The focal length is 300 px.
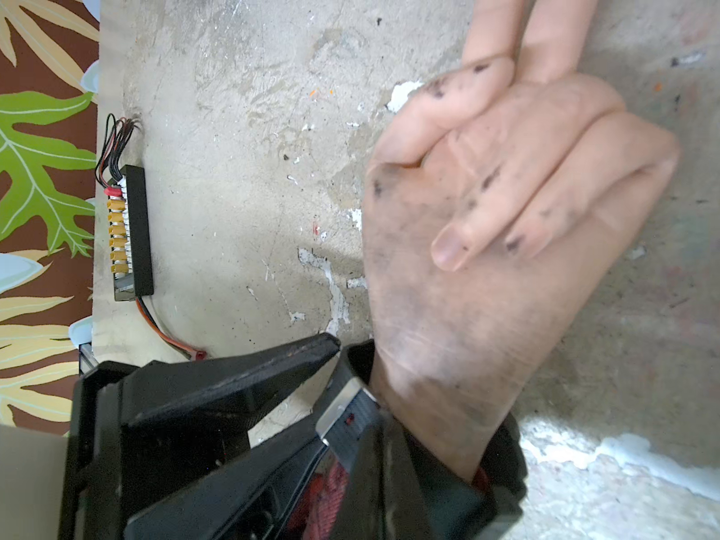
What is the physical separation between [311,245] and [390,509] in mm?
157

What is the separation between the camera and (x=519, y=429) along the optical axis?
12.7cm

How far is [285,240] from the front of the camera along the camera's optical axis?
0.716 feet

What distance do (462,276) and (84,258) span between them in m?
0.66

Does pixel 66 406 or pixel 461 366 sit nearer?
pixel 461 366

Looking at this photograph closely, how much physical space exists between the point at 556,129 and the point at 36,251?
67.8 cm

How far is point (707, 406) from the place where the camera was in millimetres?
92

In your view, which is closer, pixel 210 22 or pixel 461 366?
pixel 461 366

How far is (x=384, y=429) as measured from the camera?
92 mm

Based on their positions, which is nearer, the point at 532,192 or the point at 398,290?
the point at 532,192

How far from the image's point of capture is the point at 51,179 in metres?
0.48

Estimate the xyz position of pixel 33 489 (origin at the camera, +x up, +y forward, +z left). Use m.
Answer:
(-0.068, 0.107, 0.108)

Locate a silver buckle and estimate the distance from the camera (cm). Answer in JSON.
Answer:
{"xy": [340, 407], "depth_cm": 10.5}

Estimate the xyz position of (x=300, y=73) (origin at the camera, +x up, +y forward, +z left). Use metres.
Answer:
(0.122, 0.205, 0.039)

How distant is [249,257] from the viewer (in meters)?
0.24

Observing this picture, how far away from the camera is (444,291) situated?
94mm

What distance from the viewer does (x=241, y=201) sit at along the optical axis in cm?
25.0

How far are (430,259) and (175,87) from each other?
1.138 ft
